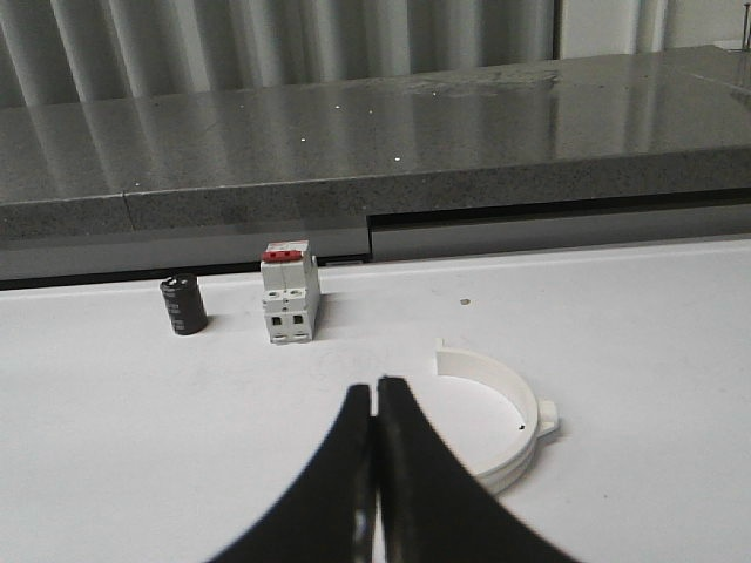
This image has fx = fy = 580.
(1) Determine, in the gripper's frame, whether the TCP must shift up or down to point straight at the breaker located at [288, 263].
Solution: It's down in the gripper's frame.
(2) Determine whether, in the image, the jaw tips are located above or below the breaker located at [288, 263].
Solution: The jaw tips appear below the breaker located at [288, 263] in the image.
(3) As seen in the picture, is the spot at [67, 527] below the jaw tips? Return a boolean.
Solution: True.
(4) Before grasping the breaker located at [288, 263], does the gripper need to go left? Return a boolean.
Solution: true
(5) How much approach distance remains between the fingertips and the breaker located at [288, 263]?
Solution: The breaker located at [288, 263] is 13.2 inches ahead.
